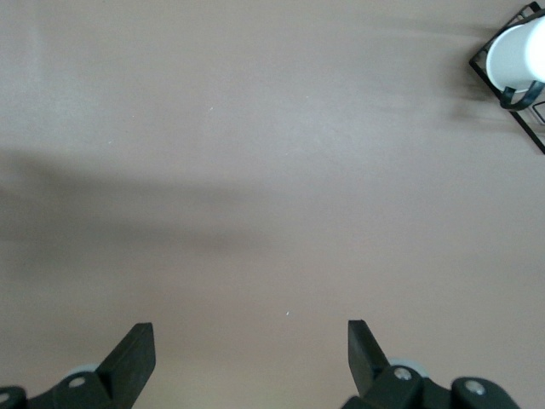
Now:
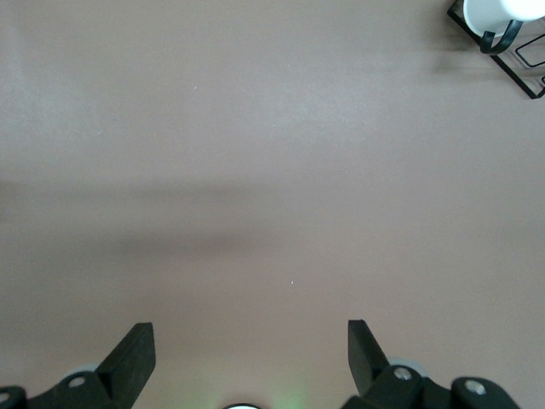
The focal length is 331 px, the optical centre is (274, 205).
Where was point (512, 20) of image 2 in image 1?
[535, 81]
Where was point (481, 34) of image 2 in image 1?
[502, 89]
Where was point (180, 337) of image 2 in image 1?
[167, 357]
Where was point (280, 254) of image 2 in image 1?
[279, 283]
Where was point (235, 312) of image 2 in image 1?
[226, 337]
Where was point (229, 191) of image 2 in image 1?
[234, 214]
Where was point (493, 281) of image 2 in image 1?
[490, 331]
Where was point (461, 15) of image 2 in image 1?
[482, 67]
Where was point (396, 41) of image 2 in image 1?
[416, 84]
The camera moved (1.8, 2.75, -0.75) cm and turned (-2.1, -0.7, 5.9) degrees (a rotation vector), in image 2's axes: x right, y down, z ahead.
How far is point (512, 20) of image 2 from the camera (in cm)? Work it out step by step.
In image 1: (535, 81)
Lens distortion: small
Without the rotation = (535, 81) rotated by (2.1, 0.7, -5.9) degrees = (531, 38)
Parallax in x = 531 - 512 = 19 px
Pixels from centre = 531 - 274 = 257 px
Depth = (focal length * move right - pixels from centre * move ahead) / parallax = (331 * 1.8 - 257 * (-0.75)) / 19 = (595.8 - (-192.75)) / 19 = 788.55 / 19 = 41.5 cm
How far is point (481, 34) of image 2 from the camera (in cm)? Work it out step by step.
In image 1: (502, 89)
Lens distortion: small
Without the rotation = (502, 89) rotated by (2.1, 0.7, -5.9) degrees = (497, 50)
Parallax in x = 497 - 481 = 16 px
Pixels from centre = 497 - 274 = 223 px
Depth = (focal length * move right - pixels from centre * move ahead) / parallax = (331 * 1.8 - 223 * (-0.75)) / 16 = (595.8 - (-167.25)) / 16 = 763.05 / 16 = 47.7 cm
